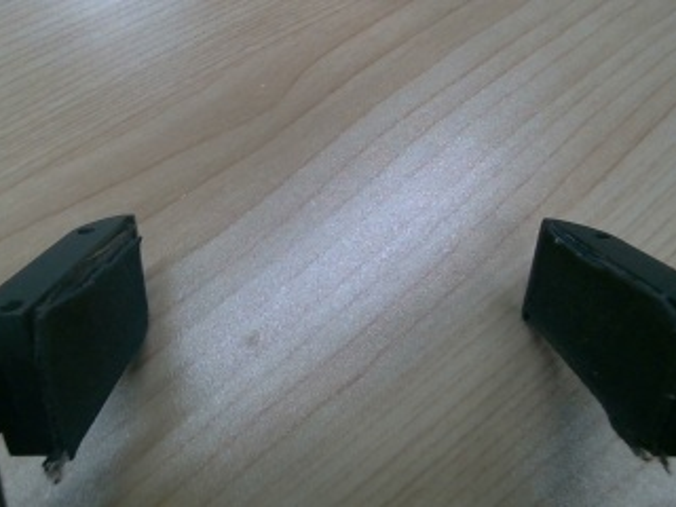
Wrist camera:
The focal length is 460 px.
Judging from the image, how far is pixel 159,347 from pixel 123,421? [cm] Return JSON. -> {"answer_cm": 1.6}
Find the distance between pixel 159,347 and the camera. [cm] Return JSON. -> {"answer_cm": 9.6}
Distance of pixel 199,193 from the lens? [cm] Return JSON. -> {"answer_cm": 11.1}
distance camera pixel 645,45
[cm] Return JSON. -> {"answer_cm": 14.2}
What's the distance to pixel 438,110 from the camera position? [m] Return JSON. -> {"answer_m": 0.127}
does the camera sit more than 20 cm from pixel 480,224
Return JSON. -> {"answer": false}
